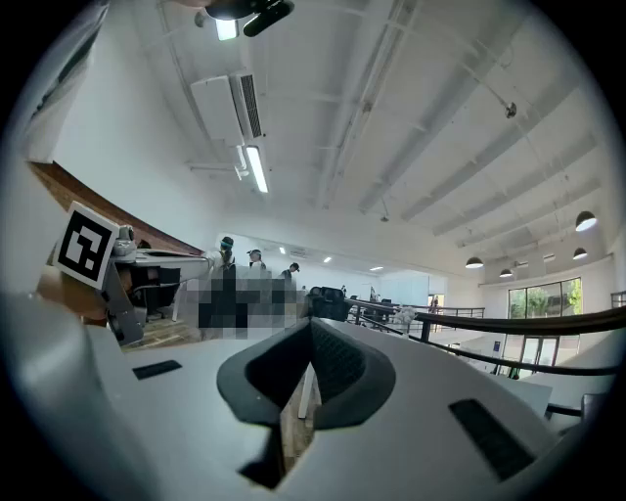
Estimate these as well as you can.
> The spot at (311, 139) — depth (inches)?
88.8 inches
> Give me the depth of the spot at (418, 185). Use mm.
2847 millimeters
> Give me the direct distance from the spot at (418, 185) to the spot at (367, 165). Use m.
1.364 meters
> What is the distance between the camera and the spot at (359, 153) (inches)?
94.7 inches
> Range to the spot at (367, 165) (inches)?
105.2 inches
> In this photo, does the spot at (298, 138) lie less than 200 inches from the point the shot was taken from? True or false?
true
